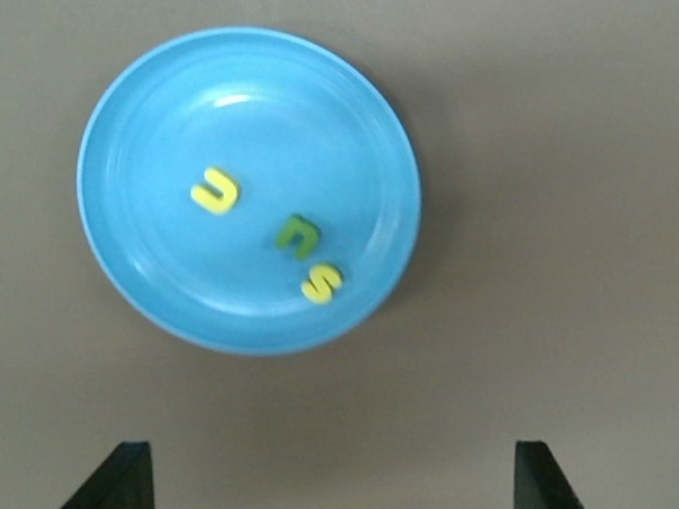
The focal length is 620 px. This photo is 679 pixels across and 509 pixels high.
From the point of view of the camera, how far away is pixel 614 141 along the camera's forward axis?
366 mm

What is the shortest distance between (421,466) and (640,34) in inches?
12.89

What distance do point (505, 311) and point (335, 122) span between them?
6.69 inches

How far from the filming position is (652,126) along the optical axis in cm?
36.2

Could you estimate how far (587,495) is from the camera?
46.6 centimetres

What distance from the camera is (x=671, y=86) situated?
0.353 meters

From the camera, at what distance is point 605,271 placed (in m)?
0.398

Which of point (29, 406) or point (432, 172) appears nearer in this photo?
point (432, 172)

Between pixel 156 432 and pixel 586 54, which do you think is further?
pixel 156 432

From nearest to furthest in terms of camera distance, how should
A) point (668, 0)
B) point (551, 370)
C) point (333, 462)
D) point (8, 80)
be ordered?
point (668, 0), point (8, 80), point (551, 370), point (333, 462)

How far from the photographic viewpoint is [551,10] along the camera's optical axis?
0.338 metres

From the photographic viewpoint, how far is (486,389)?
0.432 metres

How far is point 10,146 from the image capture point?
1.221 feet

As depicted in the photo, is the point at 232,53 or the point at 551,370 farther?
the point at 551,370

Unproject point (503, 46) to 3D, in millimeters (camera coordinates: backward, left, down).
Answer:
(-346, -95, -121)

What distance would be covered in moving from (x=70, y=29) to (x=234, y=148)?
0.364 feet

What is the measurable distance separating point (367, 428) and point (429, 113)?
227 mm

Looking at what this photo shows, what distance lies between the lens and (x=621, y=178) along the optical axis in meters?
0.374

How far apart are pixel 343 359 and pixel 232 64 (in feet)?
0.674

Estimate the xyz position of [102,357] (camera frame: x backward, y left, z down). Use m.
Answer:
(-0.425, 0.159, 0.069)

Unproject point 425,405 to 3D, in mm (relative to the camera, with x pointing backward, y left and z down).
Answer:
(-437, -61, 106)

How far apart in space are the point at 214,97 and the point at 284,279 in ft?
0.394

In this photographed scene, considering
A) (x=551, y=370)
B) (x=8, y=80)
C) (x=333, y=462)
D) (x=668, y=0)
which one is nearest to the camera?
(x=668, y=0)
